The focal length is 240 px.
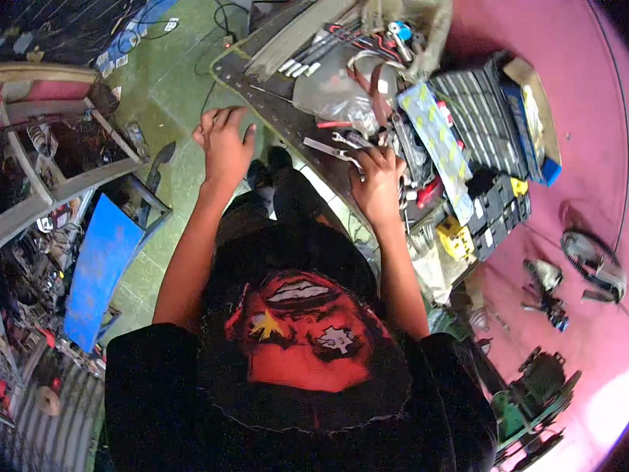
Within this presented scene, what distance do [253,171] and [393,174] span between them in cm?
99.5

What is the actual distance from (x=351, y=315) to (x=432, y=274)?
0.476 meters

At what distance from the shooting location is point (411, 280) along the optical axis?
388mm

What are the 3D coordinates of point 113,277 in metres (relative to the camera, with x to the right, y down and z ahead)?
(-0.903, 0.186, 0.803)

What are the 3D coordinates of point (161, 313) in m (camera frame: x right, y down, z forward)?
(-0.220, 0.112, 0.288)

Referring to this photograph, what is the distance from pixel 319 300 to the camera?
328mm

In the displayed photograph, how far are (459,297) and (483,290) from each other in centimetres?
26.5

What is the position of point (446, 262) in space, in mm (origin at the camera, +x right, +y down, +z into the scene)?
(452, 91, 740)

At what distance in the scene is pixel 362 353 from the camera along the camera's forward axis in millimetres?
258

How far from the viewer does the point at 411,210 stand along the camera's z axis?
0.618 m

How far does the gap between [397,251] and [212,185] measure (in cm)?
31.5

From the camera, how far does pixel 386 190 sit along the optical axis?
0.370 m

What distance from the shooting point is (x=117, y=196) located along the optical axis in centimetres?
105.6

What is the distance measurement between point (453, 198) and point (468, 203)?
6.8 cm

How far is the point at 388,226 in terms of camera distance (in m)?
0.382

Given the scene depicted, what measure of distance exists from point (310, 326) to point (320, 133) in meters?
0.531

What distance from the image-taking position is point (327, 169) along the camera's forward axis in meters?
0.518

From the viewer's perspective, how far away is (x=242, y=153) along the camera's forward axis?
35.6 cm
